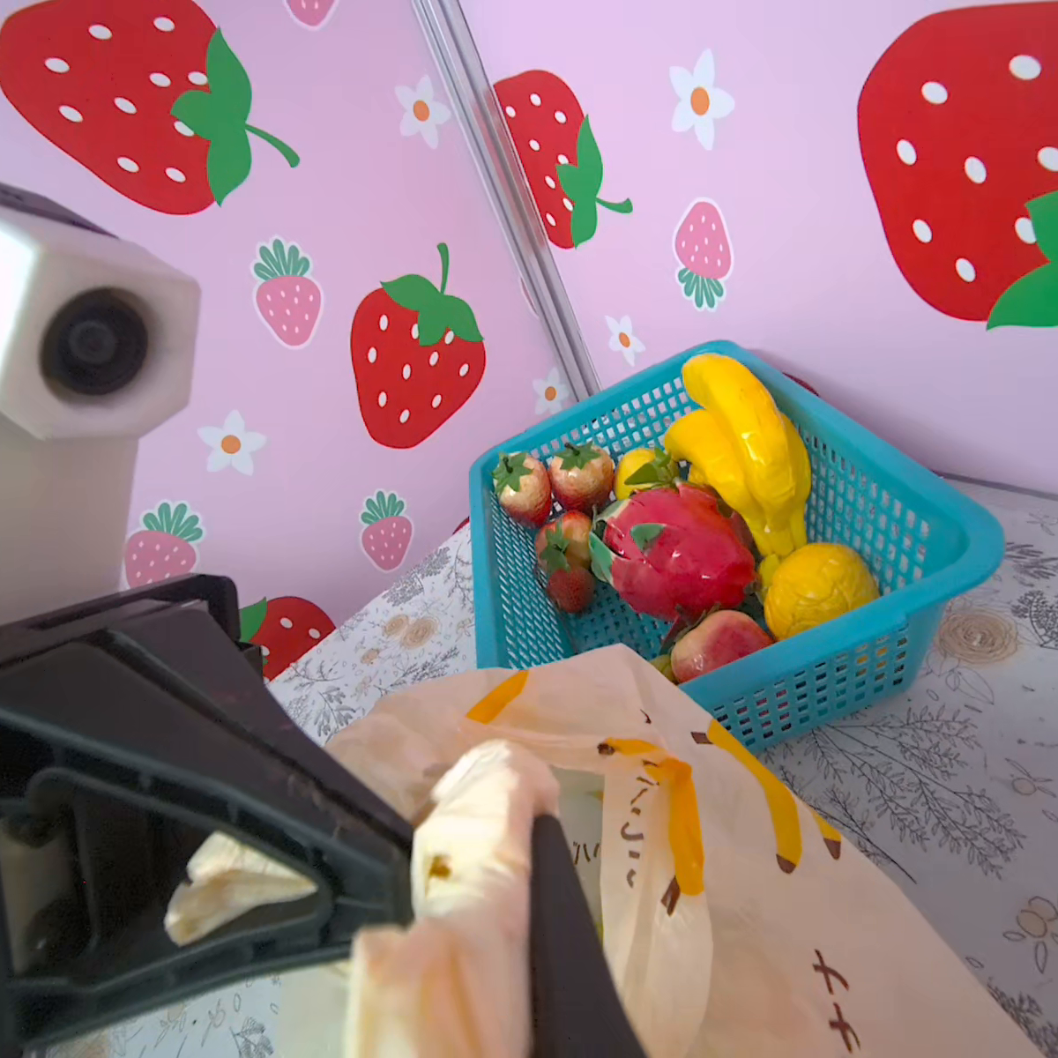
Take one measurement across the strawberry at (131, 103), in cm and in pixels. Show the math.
True span: about 17.2 cm
Opposite edges: (59, 147), (228, 45)
Span in pixels = sqrt((228 - 59)^2 + (147 - 45)^2) = 197 px
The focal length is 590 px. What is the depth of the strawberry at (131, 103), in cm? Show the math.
Depth = focal length * true span / span in pixels = 590 * 17.2 / 197 = 51.5 cm
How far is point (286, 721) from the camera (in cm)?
11.4
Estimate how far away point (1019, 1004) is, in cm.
22.8
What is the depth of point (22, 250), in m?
0.092
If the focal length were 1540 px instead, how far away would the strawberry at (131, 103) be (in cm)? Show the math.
Depth = focal length * true span / span in pixels = 1540 * 17.2 / 197 = 134.5 cm
